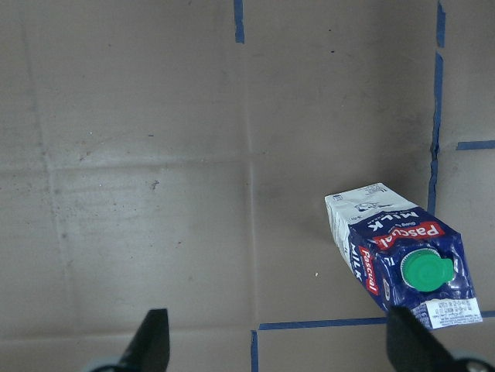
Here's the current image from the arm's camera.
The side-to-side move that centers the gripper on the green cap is 12.4cm right.
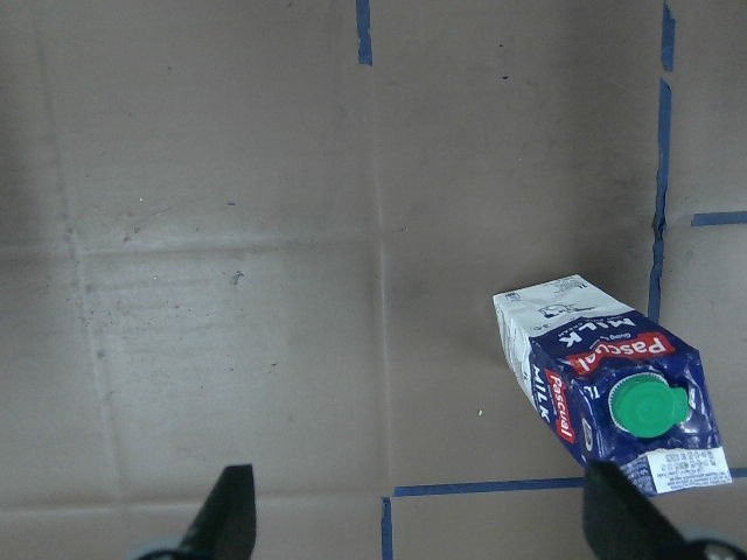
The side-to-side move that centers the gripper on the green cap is 12.6cm right.
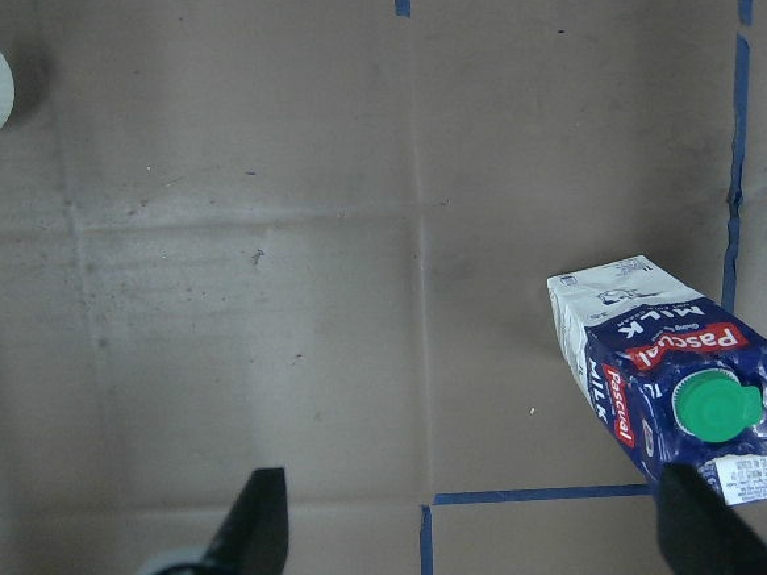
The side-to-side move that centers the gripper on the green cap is 11.8cm right.
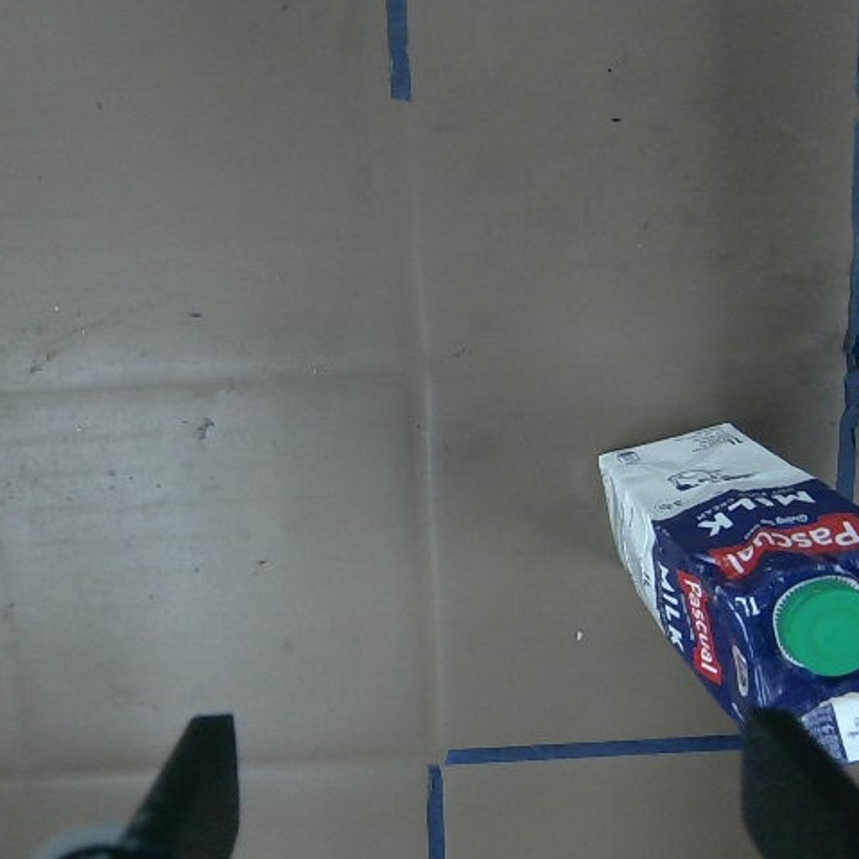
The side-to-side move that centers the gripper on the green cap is 12.4cm right.
